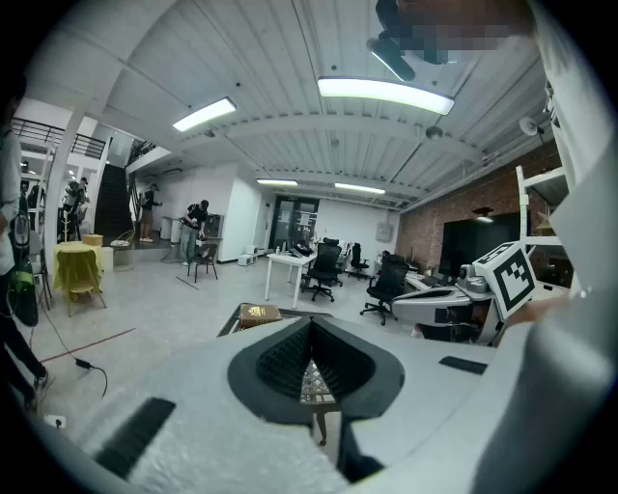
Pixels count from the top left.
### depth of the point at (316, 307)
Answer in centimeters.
Somewhere near 234.5 centimeters.

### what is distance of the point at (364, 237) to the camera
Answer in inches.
About 195.6 inches.

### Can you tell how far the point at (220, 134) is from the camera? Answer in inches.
Maybe 79.7 inches.

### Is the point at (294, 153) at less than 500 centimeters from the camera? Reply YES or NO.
YES

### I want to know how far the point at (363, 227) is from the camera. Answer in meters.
Its depth is about 4.980 meters.

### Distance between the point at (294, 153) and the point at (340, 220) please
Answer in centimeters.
Roughly 289.8 centimeters.

